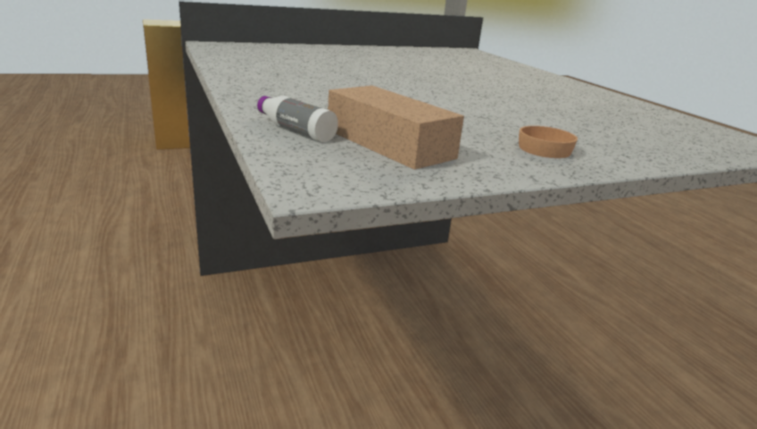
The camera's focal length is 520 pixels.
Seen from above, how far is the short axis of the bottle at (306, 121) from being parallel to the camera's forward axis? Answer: About 41°
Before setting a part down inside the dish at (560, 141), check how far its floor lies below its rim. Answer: About 2.3 centimeters
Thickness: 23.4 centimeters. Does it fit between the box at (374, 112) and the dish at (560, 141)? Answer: No
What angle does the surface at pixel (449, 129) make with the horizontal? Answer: About 90°
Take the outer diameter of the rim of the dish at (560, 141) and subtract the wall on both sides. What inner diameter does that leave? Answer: About 8.5 centimeters
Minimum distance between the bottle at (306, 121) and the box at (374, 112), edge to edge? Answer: About 1.3 centimeters
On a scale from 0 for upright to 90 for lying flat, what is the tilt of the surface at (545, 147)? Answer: About 8°
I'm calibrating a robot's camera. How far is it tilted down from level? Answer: About 26°
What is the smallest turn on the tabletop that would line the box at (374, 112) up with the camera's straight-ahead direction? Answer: About 43°
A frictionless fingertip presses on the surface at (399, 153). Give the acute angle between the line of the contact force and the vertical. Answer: About 90°
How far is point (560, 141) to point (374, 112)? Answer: About 33.4 centimeters
